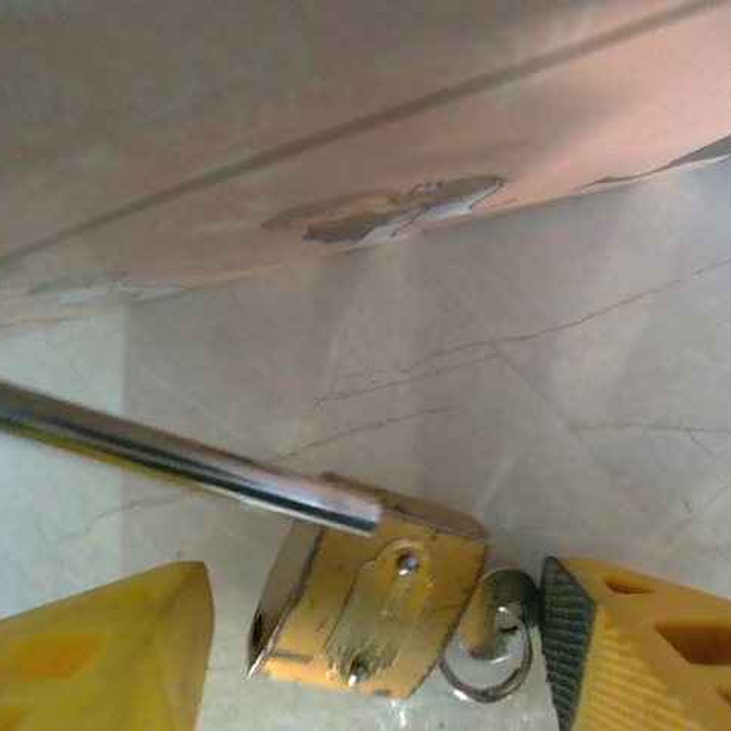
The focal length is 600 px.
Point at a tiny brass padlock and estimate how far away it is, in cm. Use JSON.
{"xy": [360, 612], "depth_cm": 8.6}
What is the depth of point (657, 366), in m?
0.091
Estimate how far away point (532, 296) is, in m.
0.093
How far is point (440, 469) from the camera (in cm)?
9.7
